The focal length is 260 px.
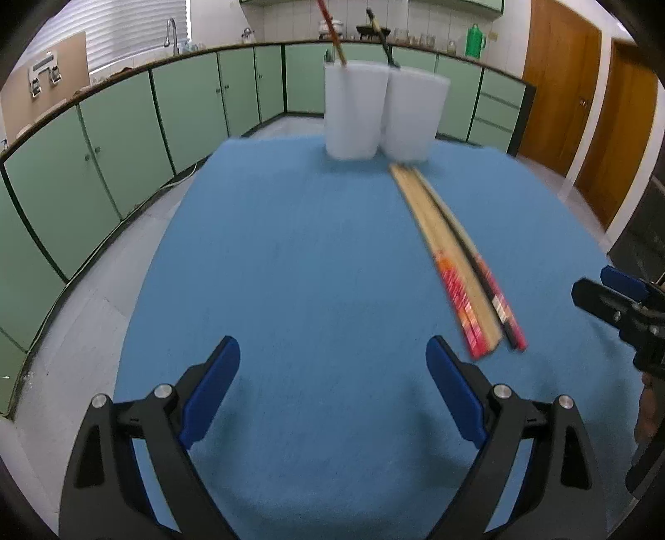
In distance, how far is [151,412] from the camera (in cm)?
5.5

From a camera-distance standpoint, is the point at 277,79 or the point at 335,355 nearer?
the point at 335,355

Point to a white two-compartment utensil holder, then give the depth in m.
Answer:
(389, 112), 0.257 m

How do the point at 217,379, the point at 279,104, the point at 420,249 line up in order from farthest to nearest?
the point at 279,104 → the point at 420,249 → the point at 217,379

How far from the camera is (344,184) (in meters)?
0.259

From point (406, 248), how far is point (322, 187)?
11.3 centimetres

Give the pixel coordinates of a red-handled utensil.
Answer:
(331, 29)

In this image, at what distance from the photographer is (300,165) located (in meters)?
0.289

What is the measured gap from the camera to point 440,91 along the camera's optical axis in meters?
0.221

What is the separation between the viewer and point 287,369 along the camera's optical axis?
0.134m

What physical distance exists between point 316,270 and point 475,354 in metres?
0.122

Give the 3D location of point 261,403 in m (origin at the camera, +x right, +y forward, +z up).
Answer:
(-0.039, 0.120, -0.070)

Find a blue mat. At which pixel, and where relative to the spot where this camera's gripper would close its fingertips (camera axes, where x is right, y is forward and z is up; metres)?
[312,270], offset (-0.015, 0.050, 0.036)

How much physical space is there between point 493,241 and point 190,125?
5.282 feet

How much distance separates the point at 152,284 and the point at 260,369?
0.120m

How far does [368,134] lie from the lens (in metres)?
0.271

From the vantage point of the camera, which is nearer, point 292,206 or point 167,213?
point 292,206

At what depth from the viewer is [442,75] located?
1.397 meters

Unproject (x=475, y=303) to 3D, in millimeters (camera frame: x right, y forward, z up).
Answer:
(99, 158, -22)

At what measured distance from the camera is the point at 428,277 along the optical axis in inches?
7.05
